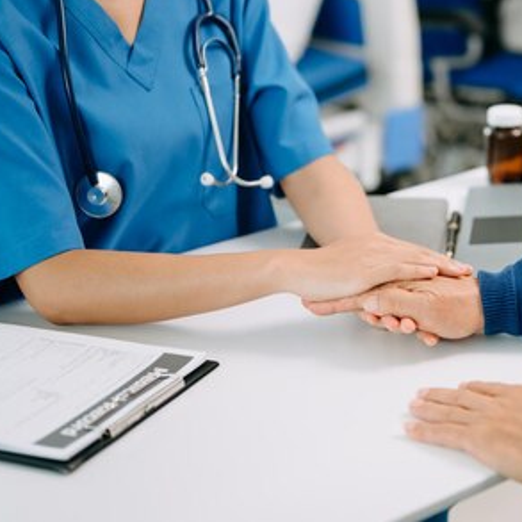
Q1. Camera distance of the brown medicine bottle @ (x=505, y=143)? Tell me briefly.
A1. About 2.02 meters.

